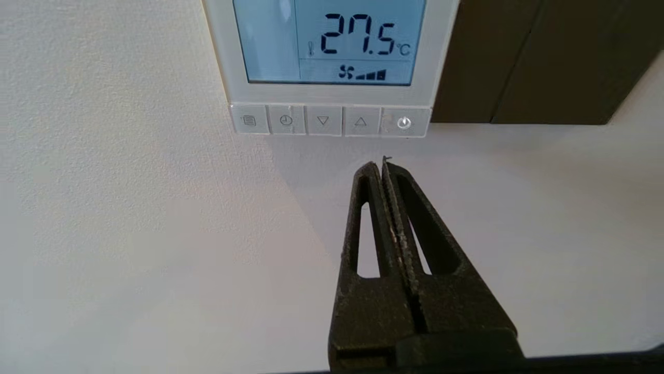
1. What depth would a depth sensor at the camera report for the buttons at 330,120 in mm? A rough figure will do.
142 mm
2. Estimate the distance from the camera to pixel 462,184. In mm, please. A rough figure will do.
200 mm
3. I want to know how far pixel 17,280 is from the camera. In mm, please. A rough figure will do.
281 mm
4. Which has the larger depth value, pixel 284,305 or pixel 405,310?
pixel 284,305
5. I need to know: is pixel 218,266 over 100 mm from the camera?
yes
